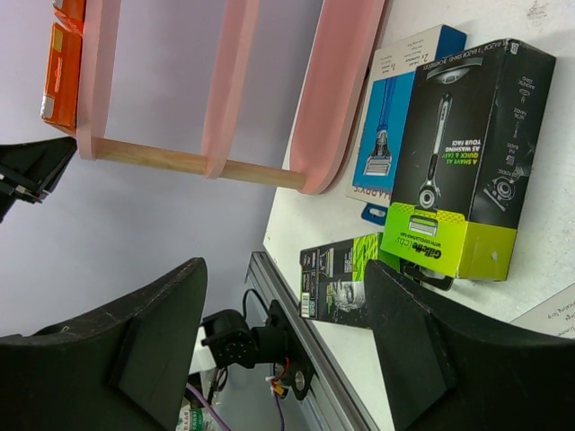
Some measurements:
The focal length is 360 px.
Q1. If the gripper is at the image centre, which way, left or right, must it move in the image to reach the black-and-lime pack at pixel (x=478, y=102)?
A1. right

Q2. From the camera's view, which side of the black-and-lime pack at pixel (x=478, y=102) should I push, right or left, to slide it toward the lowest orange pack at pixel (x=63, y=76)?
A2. right

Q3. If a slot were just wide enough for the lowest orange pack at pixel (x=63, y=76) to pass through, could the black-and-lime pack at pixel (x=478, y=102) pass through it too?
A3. no

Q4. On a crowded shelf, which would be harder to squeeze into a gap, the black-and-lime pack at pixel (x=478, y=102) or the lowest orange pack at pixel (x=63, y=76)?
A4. the black-and-lime pack

